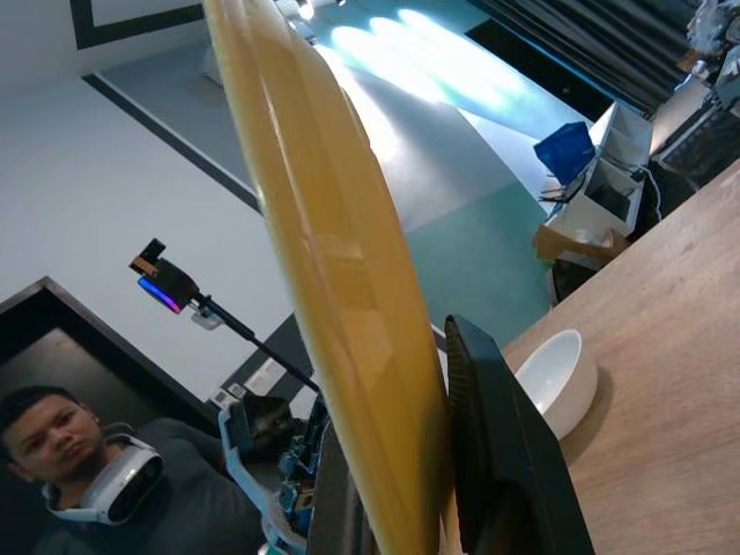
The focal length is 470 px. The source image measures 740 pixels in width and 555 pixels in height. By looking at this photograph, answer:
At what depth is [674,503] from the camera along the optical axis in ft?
0.94

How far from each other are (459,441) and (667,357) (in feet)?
1.34

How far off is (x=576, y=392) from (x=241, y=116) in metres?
0.44

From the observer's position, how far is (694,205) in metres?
0.58

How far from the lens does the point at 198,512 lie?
922 millimetres

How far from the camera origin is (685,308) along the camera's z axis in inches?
17.06

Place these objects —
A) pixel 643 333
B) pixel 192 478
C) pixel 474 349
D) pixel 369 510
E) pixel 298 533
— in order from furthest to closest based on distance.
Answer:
pixel 192 478 → pixel 643 333 → pixel 298 533 → pixel 474 349 → pixel 369 510

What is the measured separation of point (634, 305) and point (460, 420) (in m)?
0.54

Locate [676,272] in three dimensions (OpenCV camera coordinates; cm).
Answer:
(32.7, 0.2, 49.6)

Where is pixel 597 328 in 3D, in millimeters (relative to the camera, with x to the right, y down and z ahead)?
(280, 72, 574)

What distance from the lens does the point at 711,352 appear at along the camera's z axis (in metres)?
0.36

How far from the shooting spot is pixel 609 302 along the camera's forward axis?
602 millimetres

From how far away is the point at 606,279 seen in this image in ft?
2.22

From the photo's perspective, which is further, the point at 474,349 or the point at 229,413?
the point at 229,413

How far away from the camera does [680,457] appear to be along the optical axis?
311 mm

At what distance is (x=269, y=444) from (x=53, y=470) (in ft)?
2.84

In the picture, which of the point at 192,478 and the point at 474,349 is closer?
the point at 474,349
